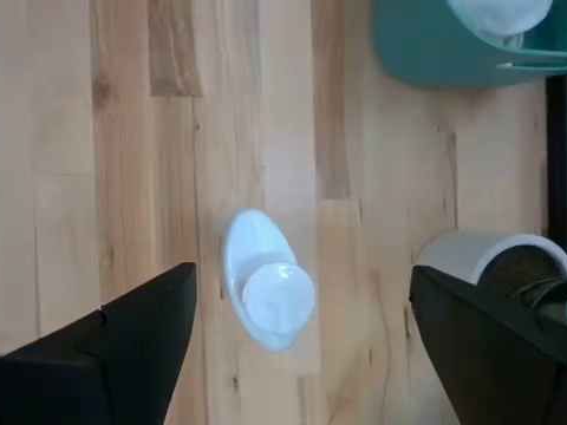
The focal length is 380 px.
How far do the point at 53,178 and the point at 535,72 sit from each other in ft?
1.196

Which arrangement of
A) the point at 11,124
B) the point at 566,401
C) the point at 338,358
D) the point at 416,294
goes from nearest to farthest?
1. the point at 566,401
2. the point at 416,294
3. the point at 11,124
4. the point at 338,358

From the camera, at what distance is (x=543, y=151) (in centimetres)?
37.2

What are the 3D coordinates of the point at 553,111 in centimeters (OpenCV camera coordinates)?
(25.4, -9.5, 36.8)

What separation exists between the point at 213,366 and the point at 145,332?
0.862ft

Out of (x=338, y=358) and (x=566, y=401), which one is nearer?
(x=566, y=401)

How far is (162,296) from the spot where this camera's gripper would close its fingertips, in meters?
0.043

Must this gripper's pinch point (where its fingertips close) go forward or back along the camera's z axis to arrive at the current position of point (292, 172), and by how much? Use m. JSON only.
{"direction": "forward", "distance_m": 0.213}

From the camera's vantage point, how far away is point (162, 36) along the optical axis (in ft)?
0.987

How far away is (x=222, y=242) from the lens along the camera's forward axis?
31.2cm

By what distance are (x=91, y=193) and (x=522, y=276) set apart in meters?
0.328

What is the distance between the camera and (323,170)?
32.8cm

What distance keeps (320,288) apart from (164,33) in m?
0.244

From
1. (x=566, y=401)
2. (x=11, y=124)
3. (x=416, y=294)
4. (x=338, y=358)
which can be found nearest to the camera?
(x=566, y=401)

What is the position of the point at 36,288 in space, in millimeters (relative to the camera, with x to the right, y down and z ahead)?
(-189, 58, 284)

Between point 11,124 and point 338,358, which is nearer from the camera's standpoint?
point 11,124

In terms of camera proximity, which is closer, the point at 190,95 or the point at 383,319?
the point at 190,95

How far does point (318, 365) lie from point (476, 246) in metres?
0.161

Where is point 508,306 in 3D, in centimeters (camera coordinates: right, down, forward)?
(4.6, 1.9, 7.9)

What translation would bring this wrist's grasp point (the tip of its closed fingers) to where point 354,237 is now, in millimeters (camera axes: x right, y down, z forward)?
(55, 3, 225)

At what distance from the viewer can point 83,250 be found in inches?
11.44

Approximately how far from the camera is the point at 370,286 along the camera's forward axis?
13.29 inches

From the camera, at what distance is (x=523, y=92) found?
36.6cm

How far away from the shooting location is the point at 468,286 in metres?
0.090

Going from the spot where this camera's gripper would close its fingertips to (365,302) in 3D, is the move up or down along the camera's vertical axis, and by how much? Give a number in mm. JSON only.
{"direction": "down", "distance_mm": 60}

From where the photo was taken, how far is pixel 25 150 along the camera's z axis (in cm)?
28.1

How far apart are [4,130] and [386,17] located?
301 mm
